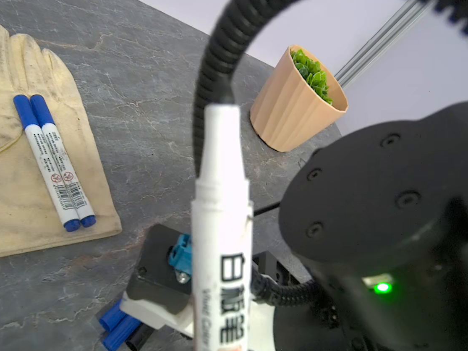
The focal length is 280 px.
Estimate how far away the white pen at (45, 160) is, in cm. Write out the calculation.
True size: about 13.9 cm
Edge pixels: (18, 94), (74, 230)
Size in pixels = sqrt((74 - 18)^2 + (230 - 94)^2) = 147 px
Distance = focal length * true size / size in pixels = 280 * 13.9 / 147 = 26.5 cm
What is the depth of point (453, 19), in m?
0.042
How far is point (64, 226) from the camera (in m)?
0.247
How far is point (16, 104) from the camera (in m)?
0.272
